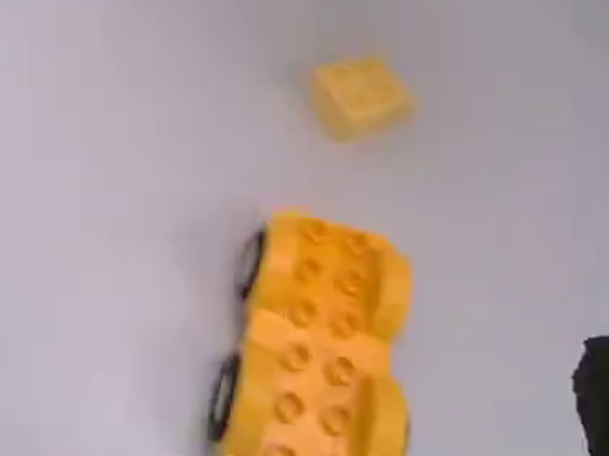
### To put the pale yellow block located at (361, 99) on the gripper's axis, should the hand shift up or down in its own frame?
Shift down.

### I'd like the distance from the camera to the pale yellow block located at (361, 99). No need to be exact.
Its depth is about 0.28 metres.

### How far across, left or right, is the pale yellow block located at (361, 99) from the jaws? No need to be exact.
It's 0.04 metres to the right.

